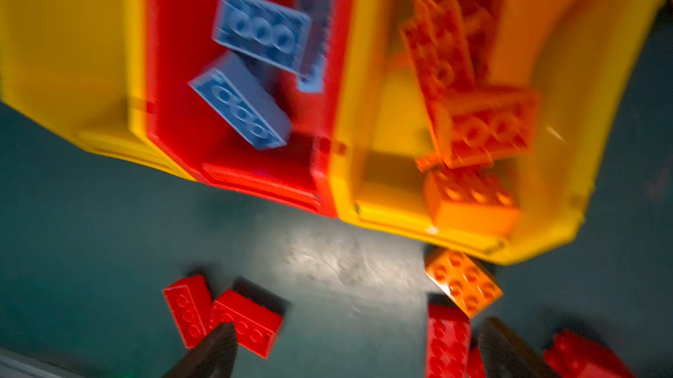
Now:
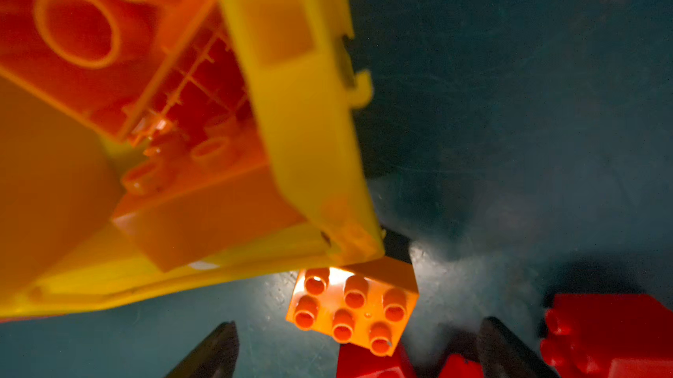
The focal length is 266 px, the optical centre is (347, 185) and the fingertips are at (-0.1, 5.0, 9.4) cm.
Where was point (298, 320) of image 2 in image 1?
[435, 274]
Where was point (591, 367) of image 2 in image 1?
[574, 365]
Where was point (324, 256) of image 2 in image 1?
[487, 251]
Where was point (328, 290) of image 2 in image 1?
[457, 267]
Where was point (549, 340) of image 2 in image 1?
[551, 350]
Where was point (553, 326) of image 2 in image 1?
[557, 343]
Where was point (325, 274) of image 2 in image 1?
[462, 259]
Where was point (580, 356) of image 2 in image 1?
[569, 358]
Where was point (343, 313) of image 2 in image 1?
[458, 282]
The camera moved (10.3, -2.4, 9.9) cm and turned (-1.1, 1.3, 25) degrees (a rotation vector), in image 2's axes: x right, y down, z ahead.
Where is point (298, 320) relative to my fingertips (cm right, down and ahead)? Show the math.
Same point in image 1: (435, 274)
Lens distortion: small
With the camera's turn undone = (435, 274) rotated by (1.1, -1.3, -25) degrees = (456, 224)
Disparity in x = 456 − 298 = 158 px
Pixels from centre = 456 − 347 = 109 px
Depth = (focal length × move right − pixels from centre × move ahead) / disparity = (266 × 10.3 − 109 × 9.9) / 158 = (2739.8 − 1079.1) / 158 = 1660.7 / 158 = 10.5 cm
Right of the camera ≈ -2.0 cm
Down from the camera ≈ 5.0 cm
Offset = (right, down, depth) − fingertips = (-2.0, 5.0, 10.5) − (-0.1, 5.0, 9.4) = (-1.9, 0.0, 1.1) cm
Would the fingertips close on that exact spot? maybe
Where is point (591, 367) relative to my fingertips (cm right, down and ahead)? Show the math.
Same point in image 1: (574, 365)
Lens distortion: small
With the camera's turn undone = (574, 365) rotated by (1.1, -1.3, -25) degrees = (614, 247)
Disparity in y = 247 − 367 = -120 px
Pixels from centre = 247 − 185 = 62 px
Depth = (focal length × move down − pixels from centre × move ahead) / disparity = (266 × (-2.4) − 62 × 9.9) / (-120) = (-638.4 − 613.8) / (-120) = -1252.2 / (-120) = 10.4 cm
Right of the camera ≈ 9.5 cm
Down from the camera ≈ 6.7 cm
Offset = (right, down, depth) − fingertips = (9.5, 6.7, 10.4) − (-0.1, 5.0, 9.4) = (9.6, 1.7, 1.0) cm
Would the fingertips close on that exact spot? no
